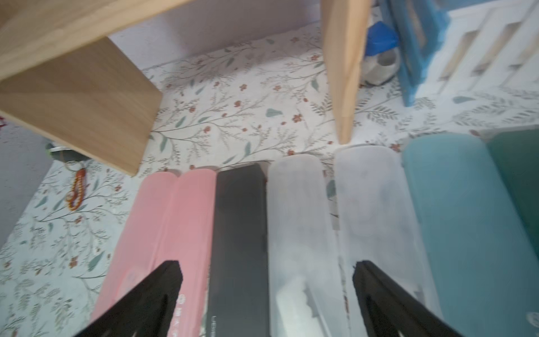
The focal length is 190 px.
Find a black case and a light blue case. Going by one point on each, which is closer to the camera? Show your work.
Black case: pixel (240, 234), depth ≈ 23.8 cm
Light blue case: pixel (455, 210), depth ≈ 19.7 cm
Comparison: 19.7 < 23.8
Closer: light blue case
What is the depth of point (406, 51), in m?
0.253
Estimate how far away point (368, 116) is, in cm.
27.3
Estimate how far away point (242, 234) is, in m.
0.237
